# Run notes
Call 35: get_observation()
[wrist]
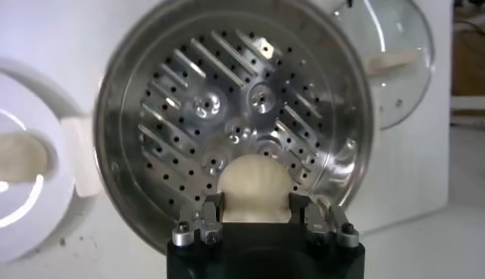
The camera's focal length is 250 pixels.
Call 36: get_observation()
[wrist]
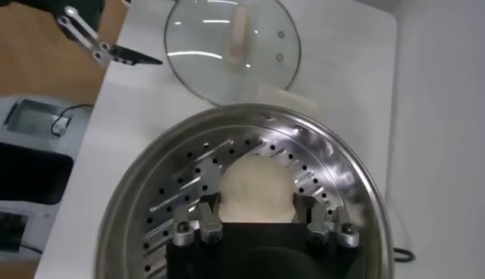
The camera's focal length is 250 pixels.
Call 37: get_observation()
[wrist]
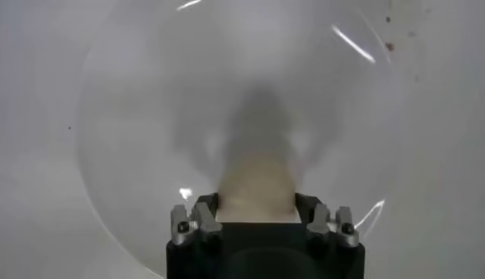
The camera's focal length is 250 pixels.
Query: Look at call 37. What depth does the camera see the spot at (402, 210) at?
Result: 264 millimetres
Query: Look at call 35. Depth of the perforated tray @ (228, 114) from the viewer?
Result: 320 millimetres
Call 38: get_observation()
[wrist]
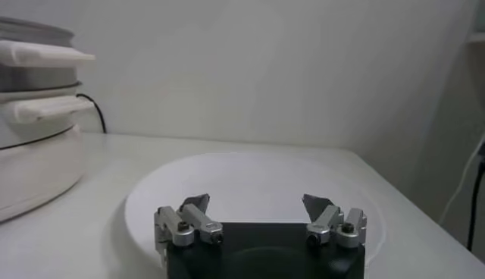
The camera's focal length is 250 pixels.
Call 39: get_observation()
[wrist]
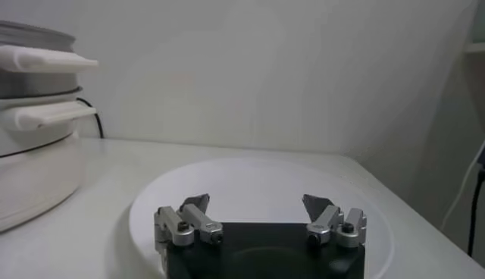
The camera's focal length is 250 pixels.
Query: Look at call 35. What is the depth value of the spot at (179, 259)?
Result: 132 millimetres
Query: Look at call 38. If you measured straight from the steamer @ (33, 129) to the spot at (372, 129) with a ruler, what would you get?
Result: 633 millimetres
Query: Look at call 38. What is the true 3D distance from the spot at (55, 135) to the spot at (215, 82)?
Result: 340 millimetres
